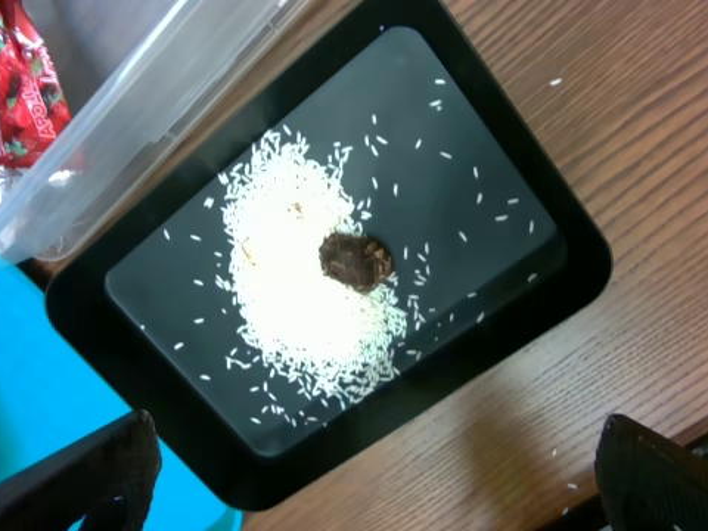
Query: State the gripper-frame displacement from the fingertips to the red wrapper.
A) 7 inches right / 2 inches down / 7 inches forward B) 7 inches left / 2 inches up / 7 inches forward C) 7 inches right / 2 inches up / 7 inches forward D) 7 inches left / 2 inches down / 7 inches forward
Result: B
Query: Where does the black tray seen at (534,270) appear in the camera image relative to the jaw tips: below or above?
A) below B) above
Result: B
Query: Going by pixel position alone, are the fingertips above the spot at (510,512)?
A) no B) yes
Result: B
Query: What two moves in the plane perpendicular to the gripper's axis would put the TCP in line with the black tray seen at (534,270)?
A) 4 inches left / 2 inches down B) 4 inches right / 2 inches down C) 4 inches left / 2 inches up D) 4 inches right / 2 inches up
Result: B
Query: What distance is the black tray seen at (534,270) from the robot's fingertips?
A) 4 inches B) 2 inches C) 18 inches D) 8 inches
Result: D
